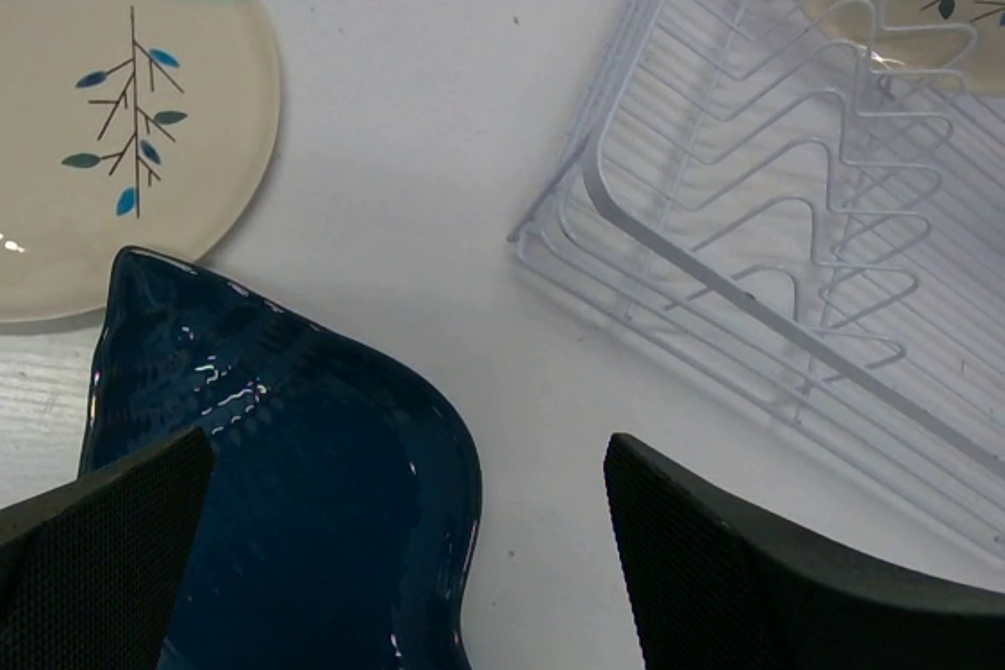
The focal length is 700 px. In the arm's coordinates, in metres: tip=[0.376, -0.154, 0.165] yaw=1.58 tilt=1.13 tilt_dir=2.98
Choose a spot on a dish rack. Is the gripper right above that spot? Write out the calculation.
Dish rack: at (773, 199)
Going straight down, the gripper lands at: (306, 473)
Gap right in the image ≈ 0.257 m
Gap up in the image ≈ 0.162 m
Image right, in the arm's axes = (cos(yaw), sin(yaw)) = (cos(1.58), sin(1.58)) = (-0.009, 1.000)
Image up, in the arm's axes = (-sin(yaw), cos(yaw)) = (-1.000, -0.009)
Move = gap right × image right + gap up × image up = 0.257 × (-0.009, 1.000) + 0.162 × (-1.000, -0.009) = (-0.164, 0.256) m
Goal = tip + move = (0.376, -0.154) + (-0.164, 0.256) = (0.212, 0.102) m
Length of the move = √((-0.164)² + 0.256²) = 0.304 m
Lined up (within 0.02 m)? 0.304 ≥ 0.02, so no
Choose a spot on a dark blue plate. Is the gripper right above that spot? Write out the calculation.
Dark blue plate: at (316, 667)
Going straight down, the gripper lands at: (306, 473)
Gap right in the image ≈ 0.008 m
Gap up in the image ≈ -0.072 m
Image right, in the arm's axes = (cos(yaw), sin(yaw)) = (cos(1.58), sin(1.58)) = (-0.009, 1.000)
Image up, in the arm's axes = (-sin(yaw), cos(yaw)) = (-1.000, -0.009)
Move = gap right × image right + gap up × image up = 0.008 × (-0.009, 1.000) + (-0.072) × (-1.000, -0.009) = (0.072, 0.009) m
Goal = tip + move = (0.376, -0.154) + (0.072, 0.009) = (0.448, -0.145) m
Length of the move = √(0.072² + 0.009²) = 0.073 m
Lined up (within 0.02 m)? 0.073 ≥ 0.02, so no
